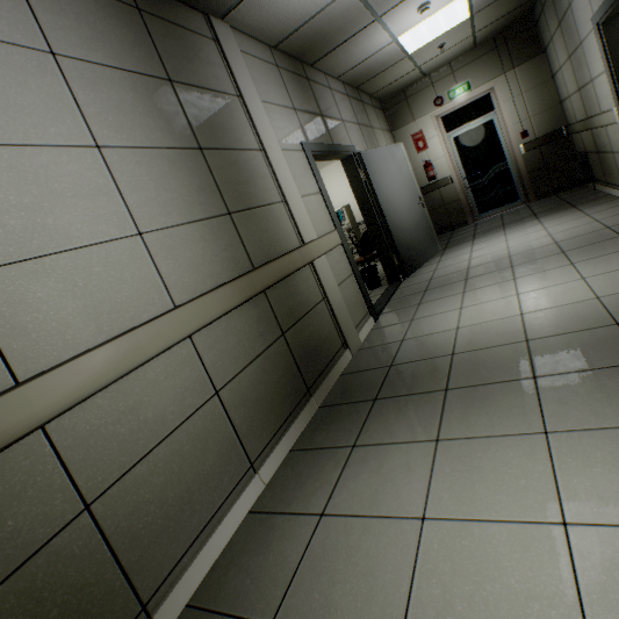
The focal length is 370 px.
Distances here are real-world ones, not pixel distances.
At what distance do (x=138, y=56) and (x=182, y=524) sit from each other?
2709 millimetres

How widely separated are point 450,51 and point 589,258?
17.6ft

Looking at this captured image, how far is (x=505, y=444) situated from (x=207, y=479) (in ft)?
4.86

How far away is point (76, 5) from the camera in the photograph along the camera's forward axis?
6.42 feet

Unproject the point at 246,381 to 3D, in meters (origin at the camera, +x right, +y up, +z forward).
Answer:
(-0.40, -0.45, 2.37)

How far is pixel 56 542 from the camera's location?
4.44 feet

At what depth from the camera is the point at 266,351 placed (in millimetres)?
2613

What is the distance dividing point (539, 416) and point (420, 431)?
0.59 m

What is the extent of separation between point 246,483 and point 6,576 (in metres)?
1.14

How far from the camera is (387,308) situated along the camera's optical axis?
4749 mm

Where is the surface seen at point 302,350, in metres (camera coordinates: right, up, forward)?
(-0.06, -0.32, 3.00)

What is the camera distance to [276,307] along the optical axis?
2.85 m

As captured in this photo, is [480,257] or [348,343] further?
[480,257]

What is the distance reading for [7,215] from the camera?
4.75 ft

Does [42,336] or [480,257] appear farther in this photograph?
[480,257]

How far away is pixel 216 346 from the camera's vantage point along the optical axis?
223 centimetres

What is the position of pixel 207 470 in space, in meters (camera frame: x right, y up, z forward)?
(-0.54, -0.83, 1.97)

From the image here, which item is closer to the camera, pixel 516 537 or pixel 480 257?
pixel 516 537

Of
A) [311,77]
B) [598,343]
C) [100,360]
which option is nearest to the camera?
[100,360]

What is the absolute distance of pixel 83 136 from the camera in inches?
71.2

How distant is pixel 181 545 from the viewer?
175 centimetres

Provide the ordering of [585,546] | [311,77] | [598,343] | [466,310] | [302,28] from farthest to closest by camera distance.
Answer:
1. [311,77]
2. [302,28]
3. [466,310]
4. [598,343]
5. [585,546]

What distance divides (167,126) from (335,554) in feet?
8.35
